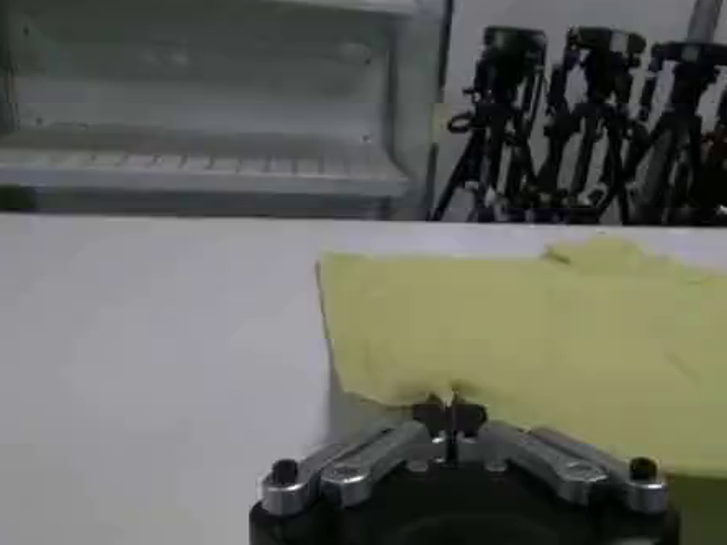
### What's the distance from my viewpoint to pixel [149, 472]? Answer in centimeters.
31.0 centimeters

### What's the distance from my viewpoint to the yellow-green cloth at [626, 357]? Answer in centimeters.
41.6 centimeters

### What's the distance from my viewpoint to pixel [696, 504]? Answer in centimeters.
29.5 centimeters

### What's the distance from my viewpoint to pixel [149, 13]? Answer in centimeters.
132.6 centimeters

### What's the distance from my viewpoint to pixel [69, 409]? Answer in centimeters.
35.5 centimeters

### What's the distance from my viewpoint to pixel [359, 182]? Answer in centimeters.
113.3 centimeters

